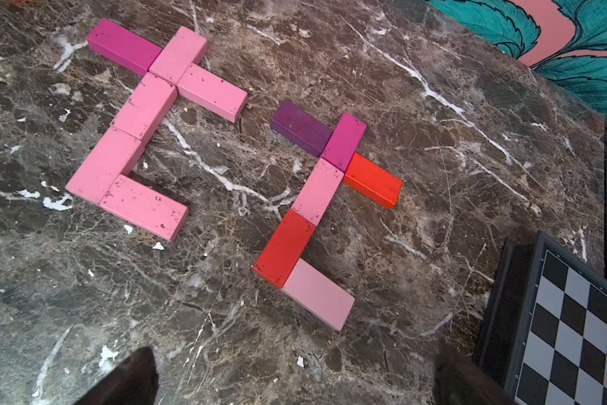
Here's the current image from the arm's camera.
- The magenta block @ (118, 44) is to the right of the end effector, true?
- No.
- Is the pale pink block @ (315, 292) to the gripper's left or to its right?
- Pretty sure it's right.
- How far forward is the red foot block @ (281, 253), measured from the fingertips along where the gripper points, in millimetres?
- Still 140 millimetres.
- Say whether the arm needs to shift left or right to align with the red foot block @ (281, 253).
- It's left for the red foot block @ (281, 253).
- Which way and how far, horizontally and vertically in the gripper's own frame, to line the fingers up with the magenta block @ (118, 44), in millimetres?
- Move the gripper 167 millimetres to the left and 89 millimetres up.
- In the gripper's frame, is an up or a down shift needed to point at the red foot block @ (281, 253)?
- The gripper should go down.
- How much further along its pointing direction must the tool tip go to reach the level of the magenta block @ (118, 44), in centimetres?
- 23.5 centimetres.
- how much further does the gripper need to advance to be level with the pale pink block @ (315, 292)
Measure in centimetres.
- 12.4 centimetres.
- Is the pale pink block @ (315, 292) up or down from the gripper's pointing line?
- Move the gripper down.
